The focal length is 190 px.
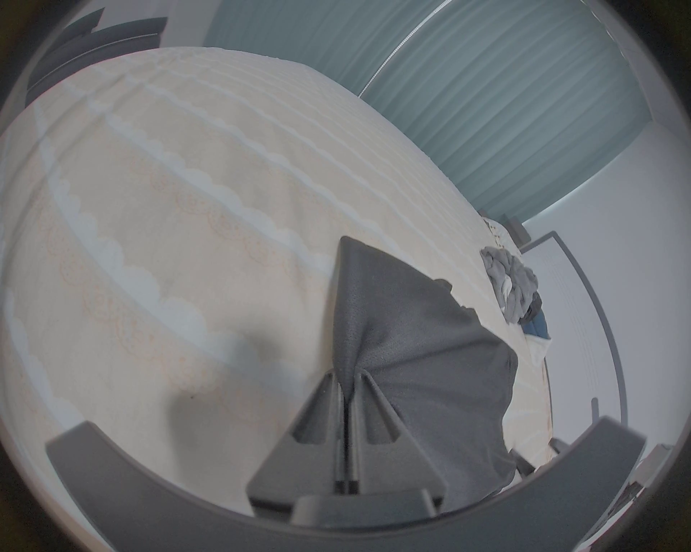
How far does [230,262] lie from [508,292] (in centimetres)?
57.5

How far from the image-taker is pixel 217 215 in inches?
3.85

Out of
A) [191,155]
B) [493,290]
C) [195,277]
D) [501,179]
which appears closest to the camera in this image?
[195,277]

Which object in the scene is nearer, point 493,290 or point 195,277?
point 195,277

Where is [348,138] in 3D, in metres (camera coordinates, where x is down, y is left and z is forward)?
(-0.239, -0.005, 0.277)

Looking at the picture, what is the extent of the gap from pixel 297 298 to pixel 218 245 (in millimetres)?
55

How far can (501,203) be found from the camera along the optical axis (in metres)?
1.24

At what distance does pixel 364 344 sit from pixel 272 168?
6.28 inches

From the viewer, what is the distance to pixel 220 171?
0.11m

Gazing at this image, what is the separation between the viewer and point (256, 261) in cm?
10.2

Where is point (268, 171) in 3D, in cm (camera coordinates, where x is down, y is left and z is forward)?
(-8.9, 6.5, 13.8)

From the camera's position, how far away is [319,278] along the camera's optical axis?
122 mm

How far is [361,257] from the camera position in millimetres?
142

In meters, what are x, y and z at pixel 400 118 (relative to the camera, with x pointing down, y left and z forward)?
(-1.102, -0.383, 1.020)

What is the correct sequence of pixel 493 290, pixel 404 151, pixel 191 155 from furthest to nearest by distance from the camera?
pixel 404 151, pixel 493 290, pixel 191 155

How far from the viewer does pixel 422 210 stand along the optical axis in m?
0.31

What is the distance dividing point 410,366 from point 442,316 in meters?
0.07

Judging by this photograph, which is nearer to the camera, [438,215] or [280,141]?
[280,141]

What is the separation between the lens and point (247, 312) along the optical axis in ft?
0.29

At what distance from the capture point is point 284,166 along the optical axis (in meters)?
0.15

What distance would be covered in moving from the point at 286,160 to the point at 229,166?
58mm

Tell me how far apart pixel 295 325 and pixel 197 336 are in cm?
5.0

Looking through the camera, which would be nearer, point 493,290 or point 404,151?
point 493,290
